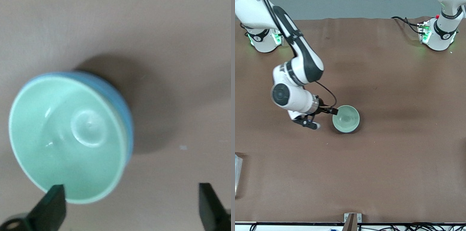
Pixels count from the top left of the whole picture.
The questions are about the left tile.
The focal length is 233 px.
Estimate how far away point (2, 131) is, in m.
0.33
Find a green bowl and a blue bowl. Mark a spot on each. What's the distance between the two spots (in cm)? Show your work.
Green bowl: pixel (68, 139), depth: about 27.7 cm
Blue bowl: pixel (124, 111), depth: about 24.1 cm
Offset across the image: about 8.0 cm
Depth offset = 27.7 - 24.1 = 3.6 cm
Distance = sqrt(offset across the image^2 + depth offset^2) = sqrt(8.0^2 + 3.6^2) = 8.8 cm
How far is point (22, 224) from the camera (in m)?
0.10
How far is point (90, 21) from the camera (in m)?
0.24
